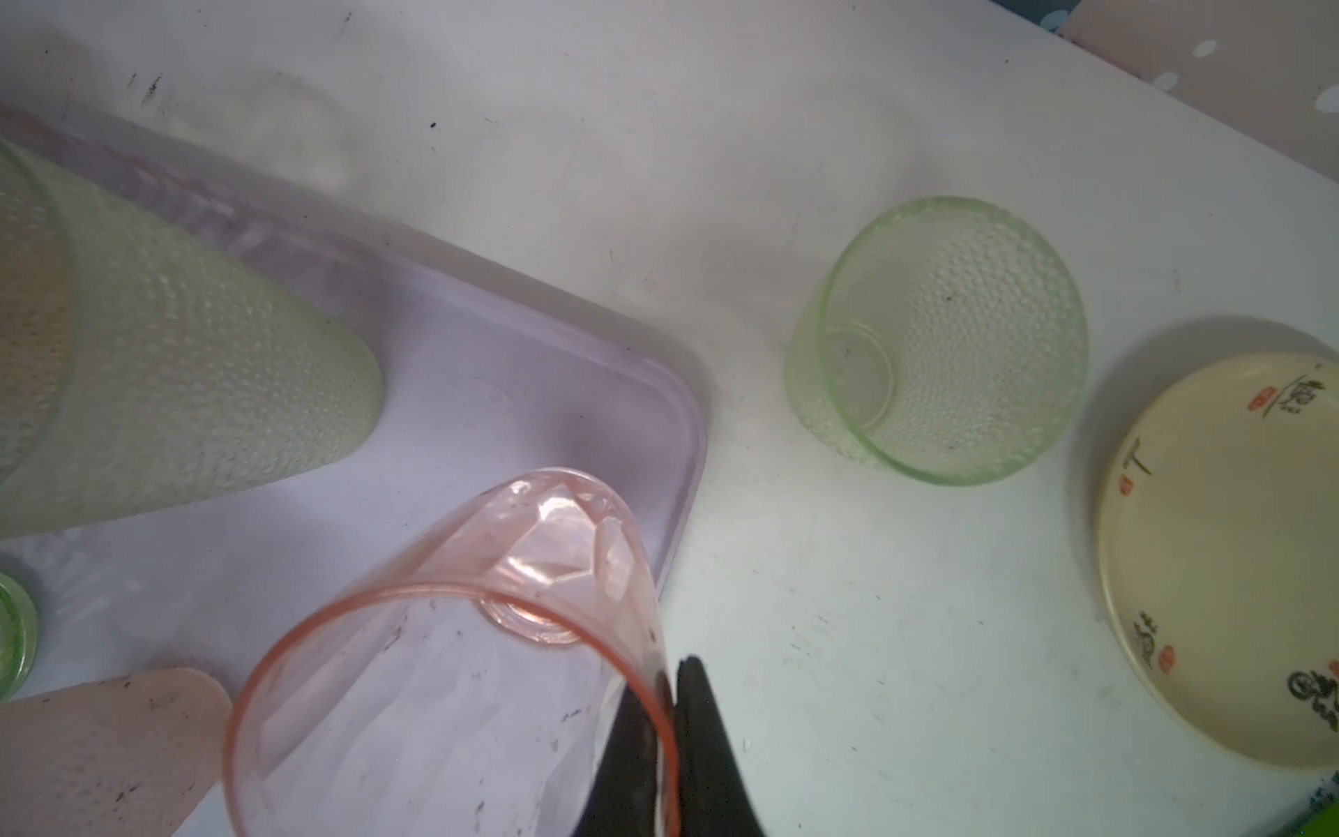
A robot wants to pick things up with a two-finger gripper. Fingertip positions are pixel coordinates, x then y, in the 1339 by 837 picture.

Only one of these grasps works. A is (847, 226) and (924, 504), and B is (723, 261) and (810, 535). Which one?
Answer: A

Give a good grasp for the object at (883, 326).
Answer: [[847, 224], [946, 500]]

